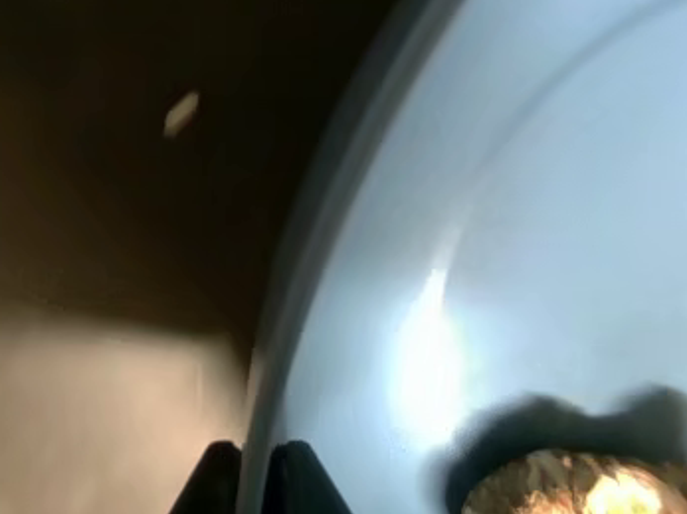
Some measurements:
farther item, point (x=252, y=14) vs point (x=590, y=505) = Point (x=590, y=505).
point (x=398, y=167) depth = 10cm.
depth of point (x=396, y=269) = 11cm.
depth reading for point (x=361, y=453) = 12cm.
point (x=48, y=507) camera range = 12cm.
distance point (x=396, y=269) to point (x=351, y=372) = 2cm.
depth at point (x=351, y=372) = 11cm.
